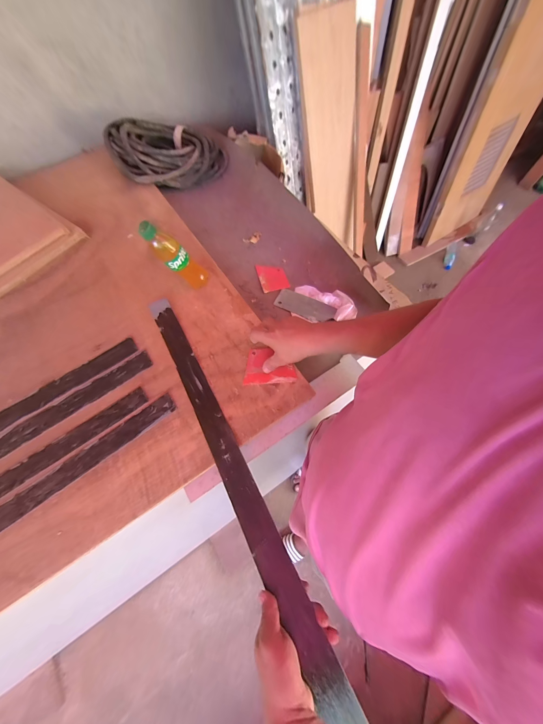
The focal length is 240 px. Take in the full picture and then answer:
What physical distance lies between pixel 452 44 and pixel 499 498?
1926mm

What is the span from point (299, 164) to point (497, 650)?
134.1cm

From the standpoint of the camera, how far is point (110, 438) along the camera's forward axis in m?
0.476

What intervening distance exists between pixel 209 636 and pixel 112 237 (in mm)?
1548

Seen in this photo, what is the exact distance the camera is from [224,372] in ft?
1.706

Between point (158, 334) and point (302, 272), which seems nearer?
point (158, 334)

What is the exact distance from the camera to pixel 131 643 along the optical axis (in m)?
0.958

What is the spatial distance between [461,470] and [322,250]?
0.648 metres

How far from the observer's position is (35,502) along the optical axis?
1.425ft

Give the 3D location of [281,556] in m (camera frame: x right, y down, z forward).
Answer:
(0.016, 0.296, 0.366)

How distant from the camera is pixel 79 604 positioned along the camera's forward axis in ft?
2.814

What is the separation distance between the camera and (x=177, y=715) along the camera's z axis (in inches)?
34.57

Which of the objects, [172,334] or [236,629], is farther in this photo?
[236,629]

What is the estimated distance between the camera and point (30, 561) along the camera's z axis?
1.316 ft

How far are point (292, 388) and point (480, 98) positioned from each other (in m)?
1.777

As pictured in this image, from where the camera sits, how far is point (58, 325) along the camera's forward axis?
0.586 m

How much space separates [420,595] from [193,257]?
736mm

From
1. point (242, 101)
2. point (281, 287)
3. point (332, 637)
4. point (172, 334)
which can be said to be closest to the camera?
point (332, 637)

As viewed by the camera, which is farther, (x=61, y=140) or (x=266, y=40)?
(x=61, y=140)

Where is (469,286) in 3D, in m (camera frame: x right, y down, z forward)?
(0.180, -0.068, 0.219)

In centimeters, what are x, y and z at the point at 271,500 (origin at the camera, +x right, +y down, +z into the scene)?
(0.1, 67.4, 116.9)

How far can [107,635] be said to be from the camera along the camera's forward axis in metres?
0.957

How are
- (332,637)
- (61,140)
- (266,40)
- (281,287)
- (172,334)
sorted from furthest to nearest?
(61,140) > (266,40) > (281,287) > (172,334) > (332,637)
